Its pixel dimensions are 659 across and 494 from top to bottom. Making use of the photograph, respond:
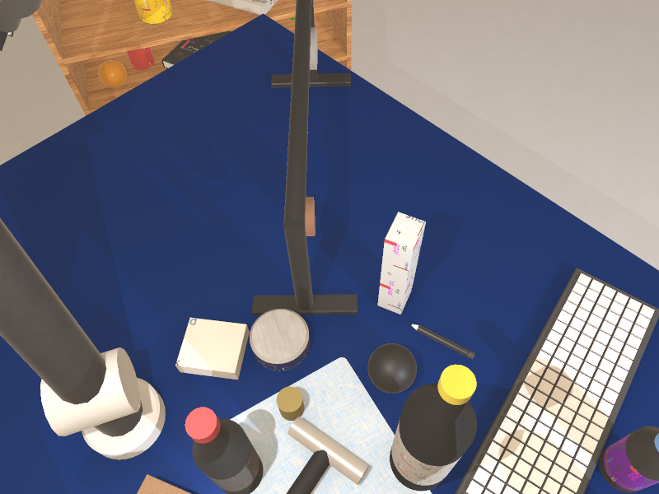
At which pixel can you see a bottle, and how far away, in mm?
[434, 430], 521 mm

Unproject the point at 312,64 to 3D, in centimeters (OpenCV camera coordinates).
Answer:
(-2.8, -30.2, 91.3)

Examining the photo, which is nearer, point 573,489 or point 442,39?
point 573,489

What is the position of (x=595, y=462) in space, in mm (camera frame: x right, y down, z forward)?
(336, 273, 697)

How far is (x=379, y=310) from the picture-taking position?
2.744 feet

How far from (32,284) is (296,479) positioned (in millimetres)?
395

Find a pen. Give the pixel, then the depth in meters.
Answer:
(444, 341), 0.797 meters

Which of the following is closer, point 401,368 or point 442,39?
point 401,368

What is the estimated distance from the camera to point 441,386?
466 mm

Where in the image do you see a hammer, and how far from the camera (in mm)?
[322, 458], 697 mm

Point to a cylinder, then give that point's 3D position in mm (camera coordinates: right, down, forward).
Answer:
(290, 403), at (-51, 206, 721)

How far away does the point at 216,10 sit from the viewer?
1326mm

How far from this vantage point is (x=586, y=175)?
1835mm

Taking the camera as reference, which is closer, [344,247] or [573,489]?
[573,489]

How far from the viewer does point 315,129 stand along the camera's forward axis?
3.435ft

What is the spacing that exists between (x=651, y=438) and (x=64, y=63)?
1312 mm

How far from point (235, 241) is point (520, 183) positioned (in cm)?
50.4

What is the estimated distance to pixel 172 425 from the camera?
750mm

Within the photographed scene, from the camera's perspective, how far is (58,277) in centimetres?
88.2

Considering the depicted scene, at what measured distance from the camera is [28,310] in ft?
1.63

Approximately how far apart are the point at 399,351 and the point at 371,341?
0.08m
